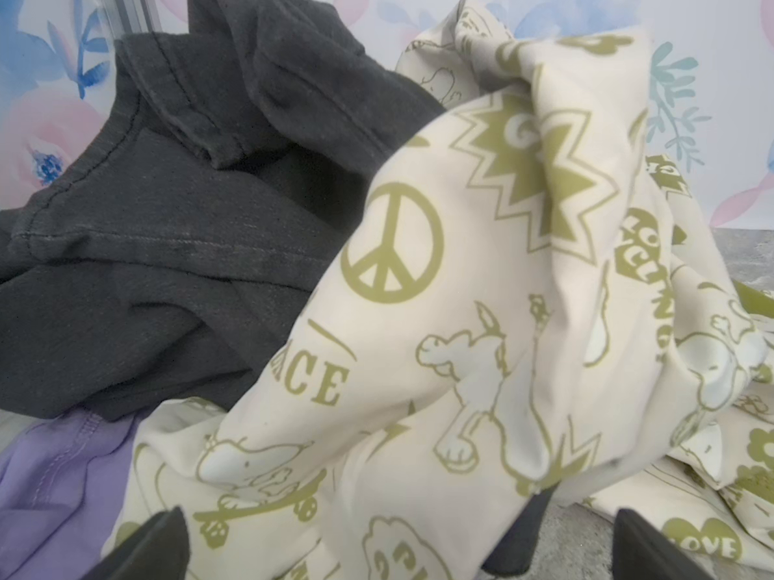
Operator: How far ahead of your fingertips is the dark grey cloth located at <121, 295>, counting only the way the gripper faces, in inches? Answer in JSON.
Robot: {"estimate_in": 4.1}
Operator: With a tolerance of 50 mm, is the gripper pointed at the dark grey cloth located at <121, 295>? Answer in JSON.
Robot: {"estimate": false}
